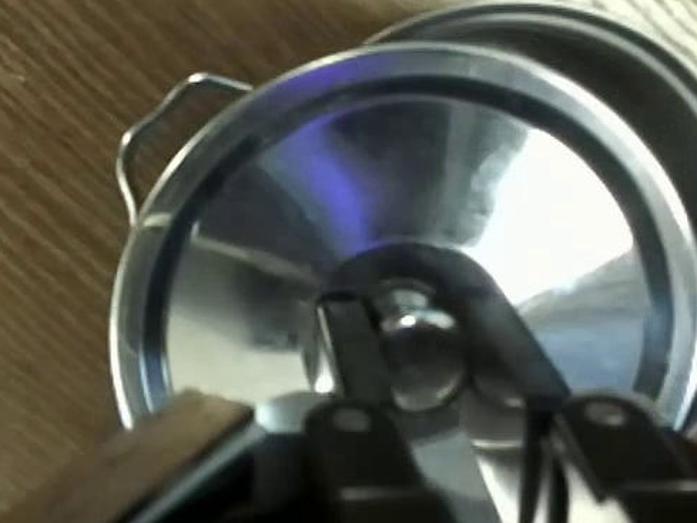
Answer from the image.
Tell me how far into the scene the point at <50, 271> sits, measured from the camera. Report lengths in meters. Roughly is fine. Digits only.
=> 0.22
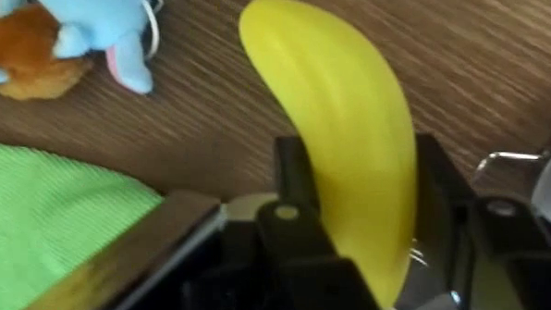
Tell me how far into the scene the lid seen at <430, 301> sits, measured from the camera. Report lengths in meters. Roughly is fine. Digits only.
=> 0.31
